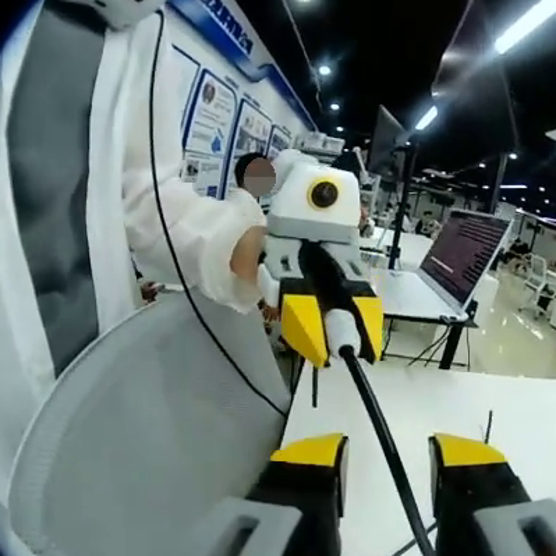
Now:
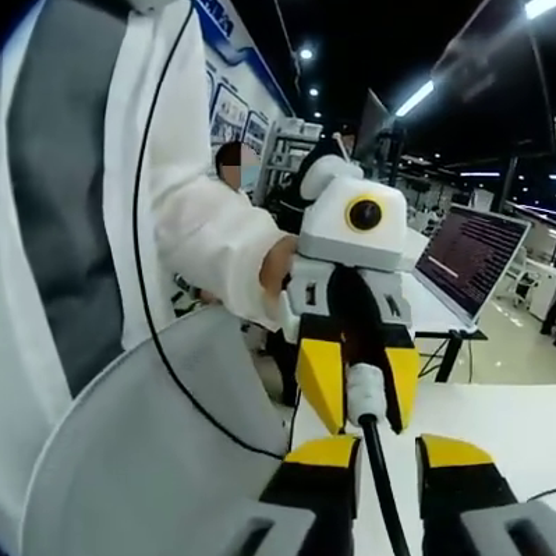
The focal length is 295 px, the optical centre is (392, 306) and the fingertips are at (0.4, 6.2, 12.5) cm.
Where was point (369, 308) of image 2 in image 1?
[335, 271]
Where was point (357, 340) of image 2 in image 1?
[328, 296]
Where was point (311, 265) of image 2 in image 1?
[282, 242]
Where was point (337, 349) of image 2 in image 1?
[314, 300]
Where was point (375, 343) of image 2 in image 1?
[343, 296]
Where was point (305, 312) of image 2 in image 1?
[283, 277]
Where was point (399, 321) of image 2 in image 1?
[361, 279]
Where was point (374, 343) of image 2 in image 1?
[342, 296]
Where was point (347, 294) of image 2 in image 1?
[315, 262]
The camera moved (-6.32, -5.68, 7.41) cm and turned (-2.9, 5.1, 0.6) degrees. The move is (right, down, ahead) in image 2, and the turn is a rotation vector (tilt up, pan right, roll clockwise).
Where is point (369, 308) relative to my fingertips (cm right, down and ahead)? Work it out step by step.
In image 1: (335, 271)
Lens distortion: small
With the camera's turn undone = (335, 271) rotated by (2.9, -5.1, -0.6) degrees = (306, 256)
Disparity in x = 306 - 369 = -63 px
Pixels from centre = 306 - 392 = -86 px
Depth = (focal length × move right - pixels from centre × move ahead) / disparity = (295 × (-6.32) - (-86) × 7.41) / (-63) = (-1864.4 - (-637.26)) / (-63) = -1227.14 / (-63) = 19.5 cm
Right of the camera = (x - centre x) × depth / focal length = (369 - 392) × 19.5 / 295 = -1.5 cm
Down from the camera = (y - centre y) × depth / focal length = (308 - 306) × 19.5 / 295 = 0.1 cm
From the fingertips = (right, down, depth) - fingertips = (-1.5, 0.1, 19.5) - (0.4, 6.2, 12.5) = (-1.9, -6.1, 7.0) cm
Between the fingers? no
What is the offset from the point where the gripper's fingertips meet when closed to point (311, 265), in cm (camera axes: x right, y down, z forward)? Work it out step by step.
In image 1: (282, 242)
Lens distortion: too large to triangulate
Estimated depth ≈ 20.4 cm
Right of the camera ≈ -5.8 cm
Down from the camera ≈ -3.0 cm
From the fingertips = (right, down, depth) - fingertips = (-5.8, -3.0, 20.4) - (0.4, 6.2, 12.5) = (-6.2, -9.2, 7.9) cm
Between the fingers? no
